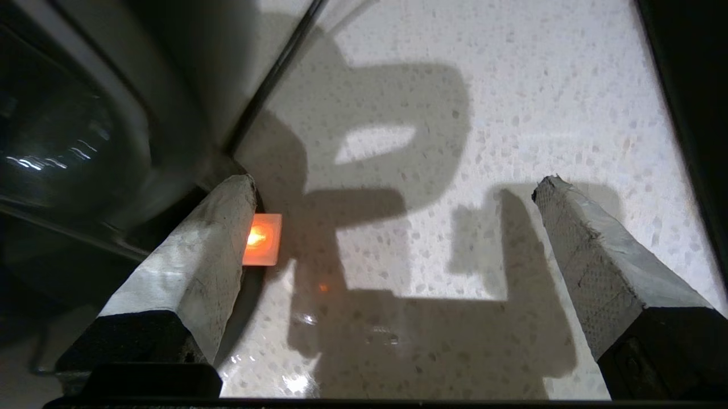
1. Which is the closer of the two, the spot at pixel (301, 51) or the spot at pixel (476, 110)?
The spot at pixel (476, 110) is closer.
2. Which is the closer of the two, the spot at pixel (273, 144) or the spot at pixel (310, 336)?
The spot at pixel (310, 336) is closer.
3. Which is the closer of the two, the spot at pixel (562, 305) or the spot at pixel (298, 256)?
The spot at pixel (562, 305) is closer.
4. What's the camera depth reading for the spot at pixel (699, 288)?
It's roughly 4.9 in from the lens.
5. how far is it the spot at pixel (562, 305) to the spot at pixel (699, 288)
roughly 1.7 in
